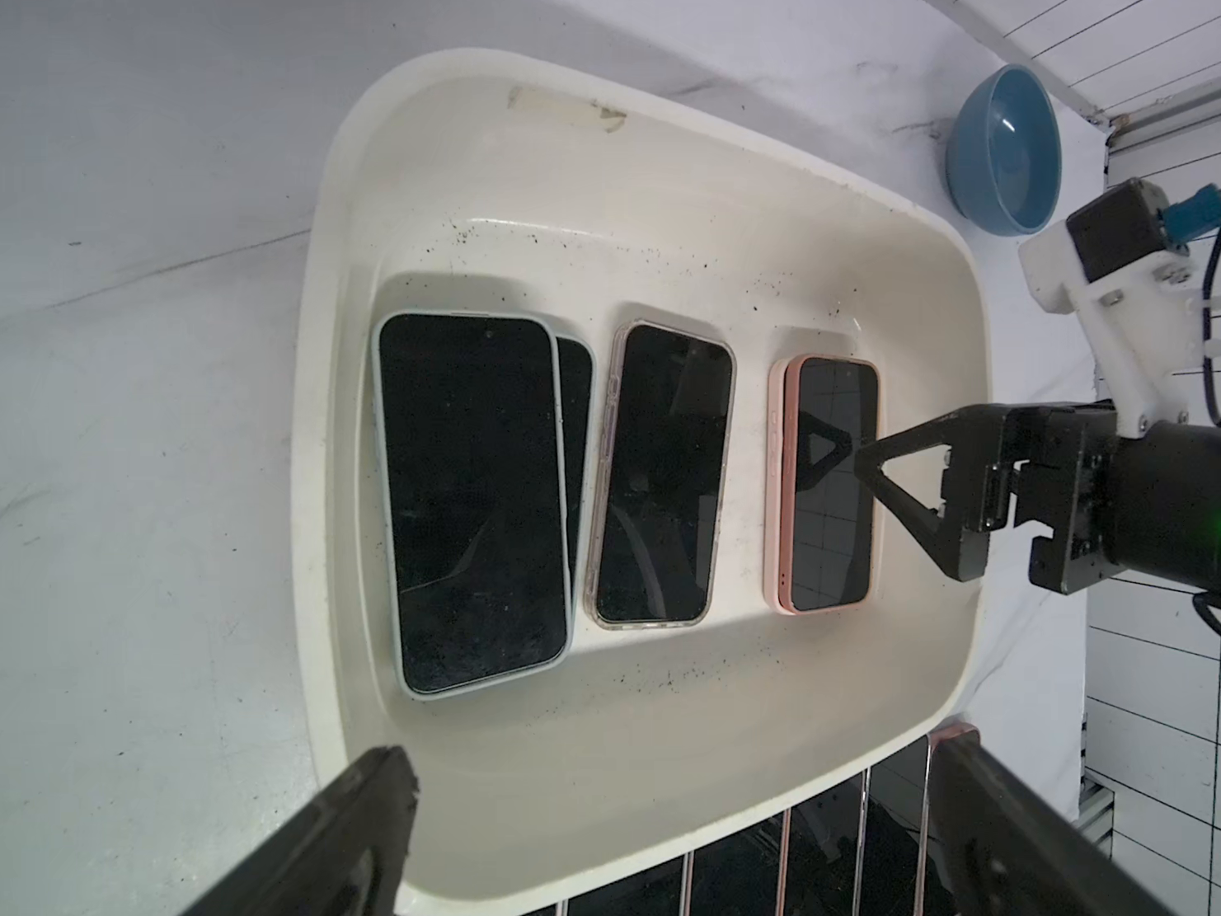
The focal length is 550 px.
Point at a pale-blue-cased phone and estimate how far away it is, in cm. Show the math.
Position in the image: (476, 502)
Edges: (465, 316), (481, 681)
Apparent span = √((481 − 465)² + (681 − 316)²) = 365 px
True span ≈ 14.6 cm
Distance from the camera = focal length × true span / apparent span = 550 × 14.6 / 365 = 22.0 cm
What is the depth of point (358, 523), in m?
0.218
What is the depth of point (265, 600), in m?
0.214
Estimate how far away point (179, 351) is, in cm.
19.9
